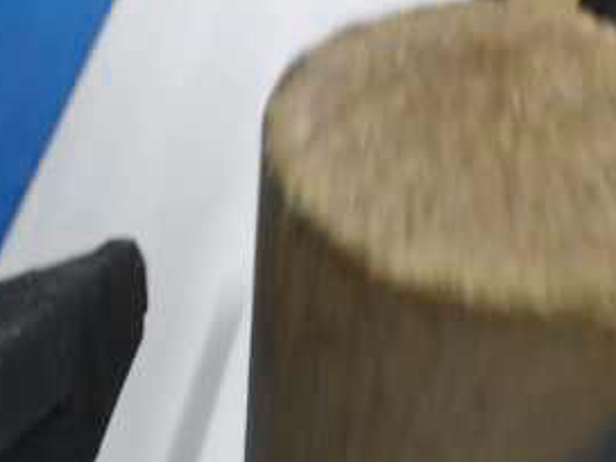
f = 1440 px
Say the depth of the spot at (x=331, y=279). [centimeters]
11.3 cm or so.
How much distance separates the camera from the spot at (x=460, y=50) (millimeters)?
Approximately 129 mm.
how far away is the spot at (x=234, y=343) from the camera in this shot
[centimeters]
The spot at (x=234, y=343) sits about 40.1 cm away.
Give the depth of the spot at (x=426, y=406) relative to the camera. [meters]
The depth is 0.115 m.
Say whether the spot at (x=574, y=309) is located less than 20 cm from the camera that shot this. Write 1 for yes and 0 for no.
1
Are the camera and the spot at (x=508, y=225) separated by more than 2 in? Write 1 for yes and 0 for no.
1
